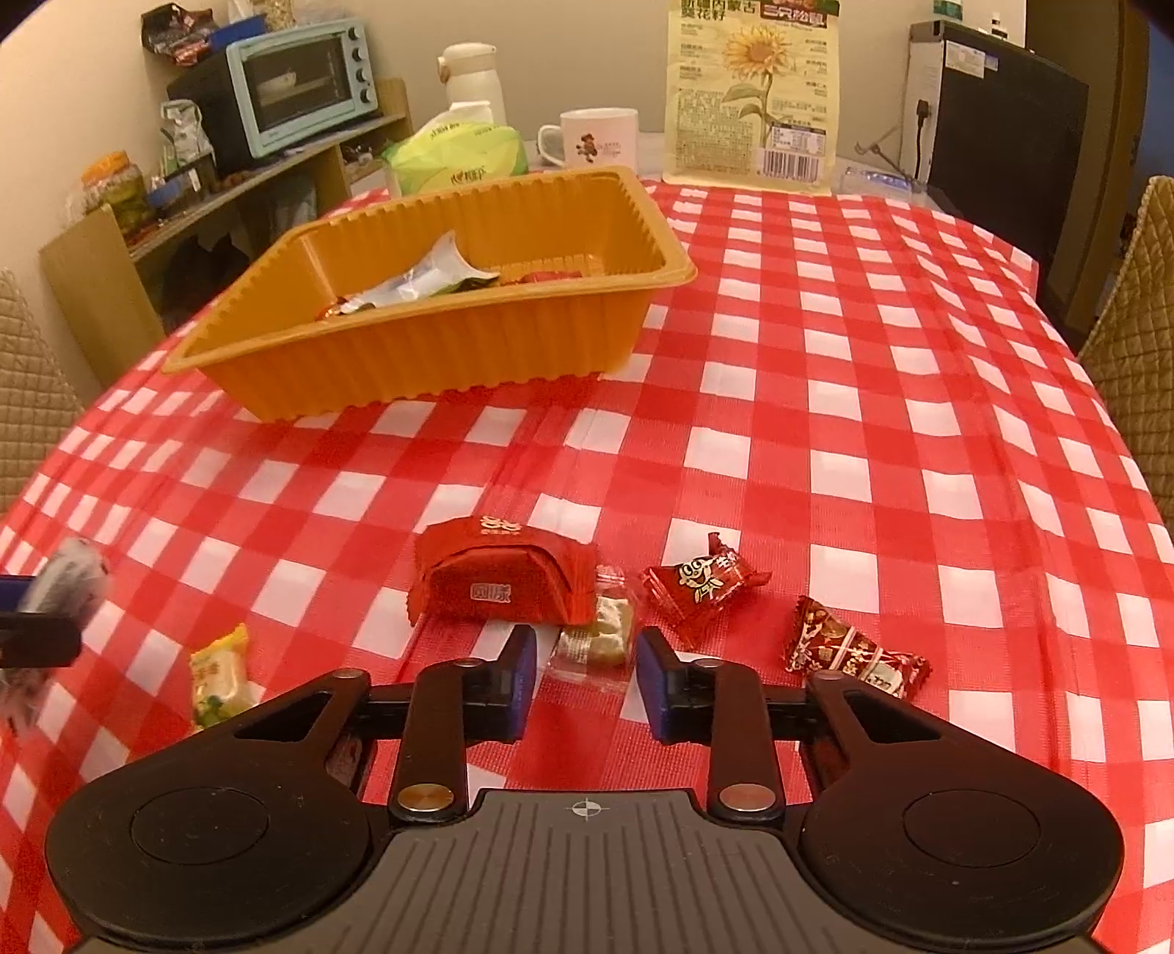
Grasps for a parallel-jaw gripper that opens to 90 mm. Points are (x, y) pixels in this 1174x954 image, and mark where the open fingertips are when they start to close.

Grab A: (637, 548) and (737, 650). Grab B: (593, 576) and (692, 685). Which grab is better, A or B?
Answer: A

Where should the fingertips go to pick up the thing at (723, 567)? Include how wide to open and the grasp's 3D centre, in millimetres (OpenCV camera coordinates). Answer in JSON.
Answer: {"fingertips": [[664, 542], [751, 633]], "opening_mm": 48, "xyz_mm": [42, 27, 187]}

